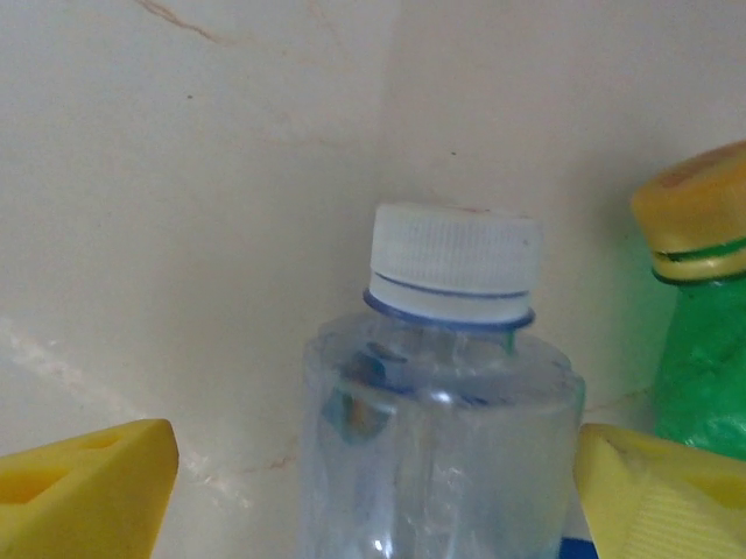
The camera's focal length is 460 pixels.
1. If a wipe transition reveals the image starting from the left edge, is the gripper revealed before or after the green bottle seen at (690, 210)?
Before
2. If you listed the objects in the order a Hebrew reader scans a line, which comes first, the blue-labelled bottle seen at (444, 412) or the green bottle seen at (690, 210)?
The green bottle
